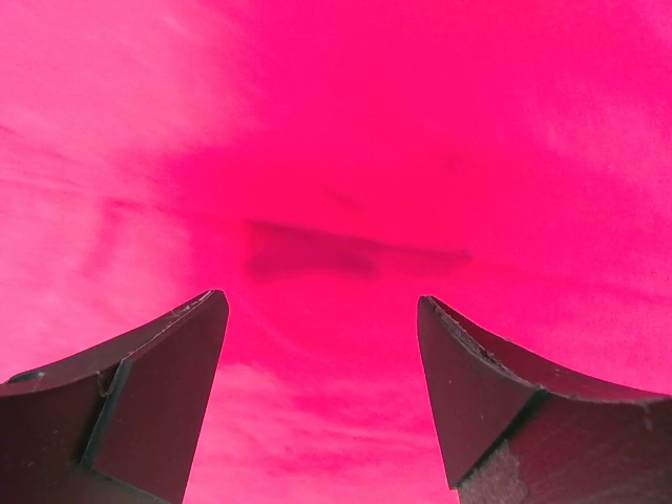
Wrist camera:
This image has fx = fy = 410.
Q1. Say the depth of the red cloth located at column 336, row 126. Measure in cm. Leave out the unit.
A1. 14.8

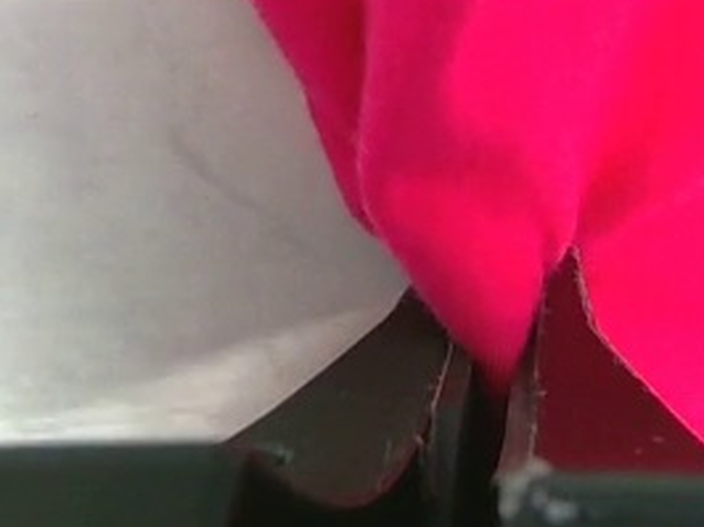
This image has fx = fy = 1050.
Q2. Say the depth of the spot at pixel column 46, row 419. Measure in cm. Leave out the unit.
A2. 14.7

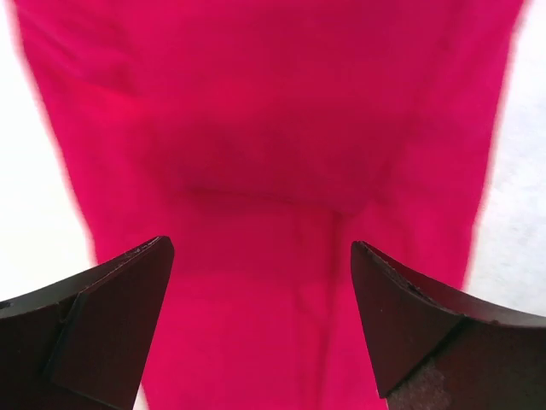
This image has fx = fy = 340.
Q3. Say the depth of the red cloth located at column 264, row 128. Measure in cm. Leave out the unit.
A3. 13.8

